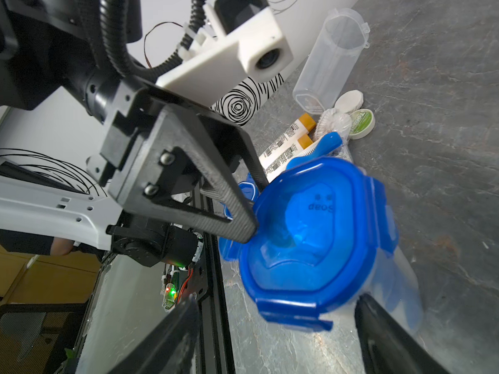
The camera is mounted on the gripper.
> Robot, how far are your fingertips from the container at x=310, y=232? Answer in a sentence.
The gap between the jaw tips and the container at x=310, y=232 is about 3.5 cm.
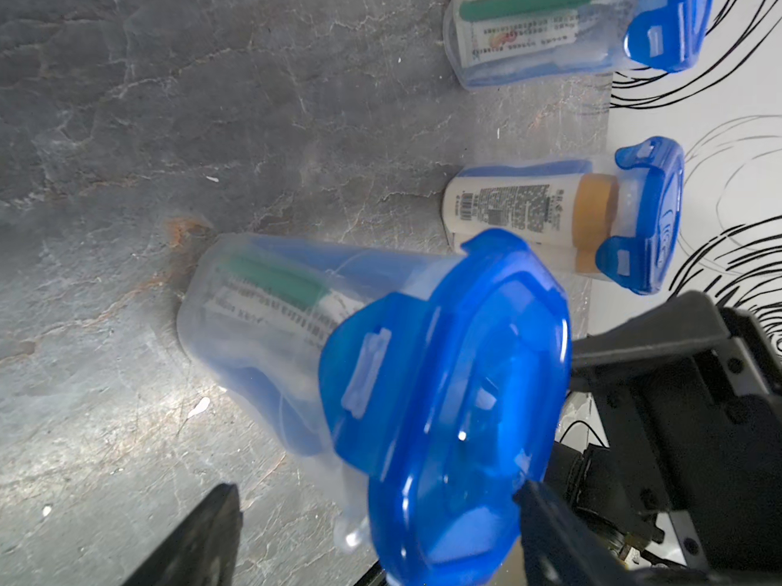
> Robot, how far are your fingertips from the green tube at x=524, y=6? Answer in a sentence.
The gap between the jaw tips and the green tube at x=524, y=6 is about 27.1 cm.
